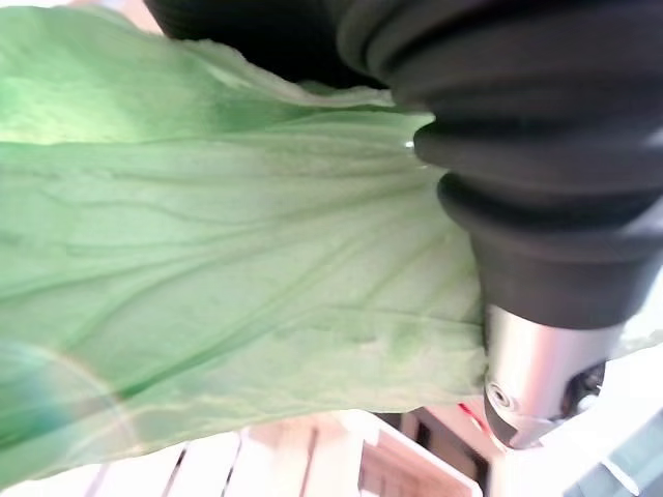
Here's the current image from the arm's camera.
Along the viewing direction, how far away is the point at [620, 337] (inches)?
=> About 3.5 in.
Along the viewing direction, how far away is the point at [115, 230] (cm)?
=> Its depth is about 8.4 cm.
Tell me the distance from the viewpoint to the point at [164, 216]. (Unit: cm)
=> Approximately 8.6 cm.
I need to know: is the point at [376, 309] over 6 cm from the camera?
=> Yes.
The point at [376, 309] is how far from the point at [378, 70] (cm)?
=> Just about 6.0 cm.
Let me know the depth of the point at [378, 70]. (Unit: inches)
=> Its depth is about 2.8 in.
